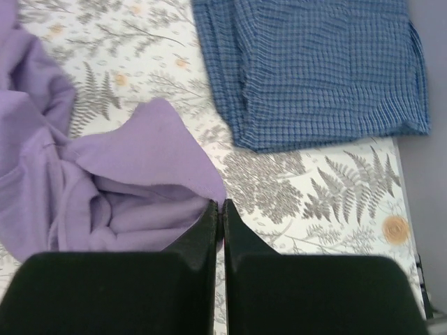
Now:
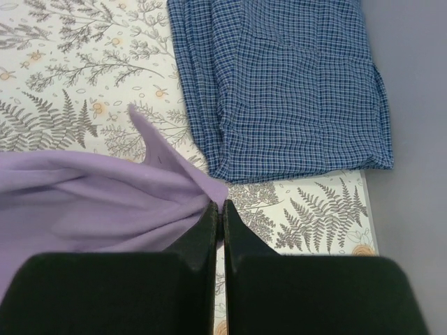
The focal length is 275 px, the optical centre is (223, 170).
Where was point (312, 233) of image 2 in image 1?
[341, 203]
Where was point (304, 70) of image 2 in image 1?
[332, 31]
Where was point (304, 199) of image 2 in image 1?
[333, 169]
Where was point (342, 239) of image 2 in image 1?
[373, 210]
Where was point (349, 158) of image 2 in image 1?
[382, 125]
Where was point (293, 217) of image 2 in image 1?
[321, 187]
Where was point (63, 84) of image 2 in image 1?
[85, 56]
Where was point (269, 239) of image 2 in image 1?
[297, 210]
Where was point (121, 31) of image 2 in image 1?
[139, 0]
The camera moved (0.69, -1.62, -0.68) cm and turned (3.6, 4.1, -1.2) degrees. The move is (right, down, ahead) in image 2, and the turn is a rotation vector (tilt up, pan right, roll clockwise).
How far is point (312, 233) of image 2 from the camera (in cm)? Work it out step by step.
Same point in image 1: (341, 203)
Lens distortion: small
Corrected for the turn = (341, 203) rotated by (-3.6, -4.1, 1.2) degrees = (318, 222)
Shift in y = 222 − 233 = -11 px
Pixels from centre = 222 − 170 = 52 px
Depth = (focal length × move down − pixels from centre × move ahead) / shift = (275 × (-1.62) − 52 × (-0.68)) / (-11) = (-445.5 − (-35.36)) / (-11) = -410.14 / (-11) = 37.3 cm
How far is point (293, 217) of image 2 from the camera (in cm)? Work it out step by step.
Same point in image 1: (321, 187)
Lens distortion: small
Corrected for the turn = (321, 187) rotated by (-3.6, -4.1, 1.2) degrees = (299, 206)
Shift in y = 206 − 217 = -11 px
Pixels from centre = 206 − 170 = 36 px
Depth = (focal length × move down − pixels from centre × move ahead) / shift = (275 × (-1.62) − 36 × (-0.68)) / (-11) = (-445.5 − (-24.48)) / (-11) = -421.02 / (-11) = 38.3 cm
